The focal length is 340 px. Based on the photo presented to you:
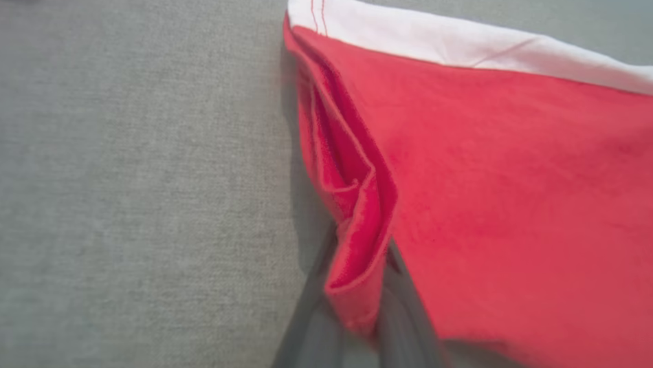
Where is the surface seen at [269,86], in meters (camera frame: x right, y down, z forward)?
(-0.025, -0.043, 0.152)

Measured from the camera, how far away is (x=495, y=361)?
0.109 meters

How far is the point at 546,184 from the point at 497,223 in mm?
34

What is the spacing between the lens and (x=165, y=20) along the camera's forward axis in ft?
0.538

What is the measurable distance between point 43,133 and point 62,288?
0.057m

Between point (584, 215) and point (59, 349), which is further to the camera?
point (584, 215)

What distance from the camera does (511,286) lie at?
11.4 centimetres

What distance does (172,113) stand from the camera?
0.137 meters

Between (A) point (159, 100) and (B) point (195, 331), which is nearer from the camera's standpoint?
(B) point (195, 331)

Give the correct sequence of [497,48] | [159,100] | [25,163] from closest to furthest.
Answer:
[25,163] → [159,100] → [497,48]

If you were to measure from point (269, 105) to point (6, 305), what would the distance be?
0.104 metres

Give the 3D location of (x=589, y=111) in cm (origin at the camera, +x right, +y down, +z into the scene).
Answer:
(13.7, -3.8, 16.2)

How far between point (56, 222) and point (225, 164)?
0.053 meters

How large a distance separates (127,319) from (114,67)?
0.330ft

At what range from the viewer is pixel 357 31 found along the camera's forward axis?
0.160 m

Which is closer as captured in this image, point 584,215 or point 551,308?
point 551,308

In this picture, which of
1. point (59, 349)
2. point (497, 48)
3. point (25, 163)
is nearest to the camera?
point (59, 349)

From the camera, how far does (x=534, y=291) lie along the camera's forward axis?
114 millimetres

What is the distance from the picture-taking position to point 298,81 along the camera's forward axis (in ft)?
0.480

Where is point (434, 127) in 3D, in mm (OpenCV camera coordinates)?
(46, -24, 142)

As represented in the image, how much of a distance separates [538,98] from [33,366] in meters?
0.217

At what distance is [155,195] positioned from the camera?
12.0cm

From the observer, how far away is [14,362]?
0.309 feet
